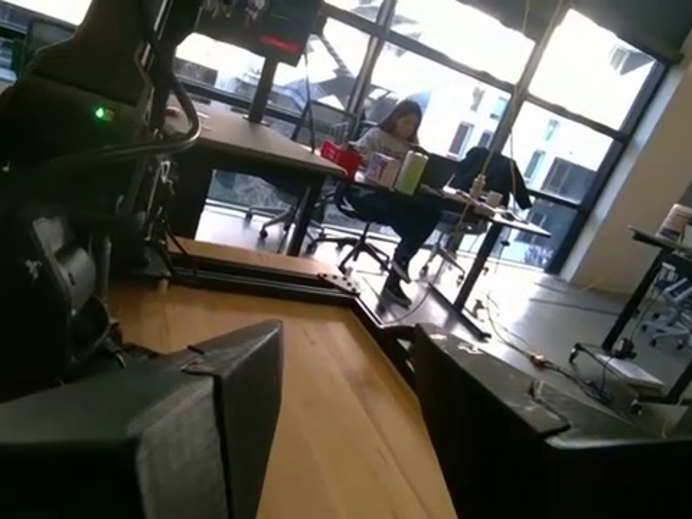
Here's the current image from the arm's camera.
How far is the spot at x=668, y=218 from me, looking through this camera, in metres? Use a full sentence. In this image, the depth of the spot at x=668, y=218 is roughly 3.01 m.
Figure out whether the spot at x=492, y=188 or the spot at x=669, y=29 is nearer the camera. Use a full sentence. The spot at x=669, y=29 and the spot at x=492, y=188 differ in depth, and the closer of them is the spot at x=492, y=188.
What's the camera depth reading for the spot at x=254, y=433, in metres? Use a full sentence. The spot at x=254, y=433 sits 0.08 m from the camera.
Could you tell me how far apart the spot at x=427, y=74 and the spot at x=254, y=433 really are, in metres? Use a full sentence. The spot at x=254, y=433 lies at a distance from the spot at x=427, y=74 of about 4.00 m.
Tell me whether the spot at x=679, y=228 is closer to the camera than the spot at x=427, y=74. yes
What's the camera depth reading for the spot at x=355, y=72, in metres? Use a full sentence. In this image, the depth of the spot at x=355, y=72 is roughly 3.54 m.
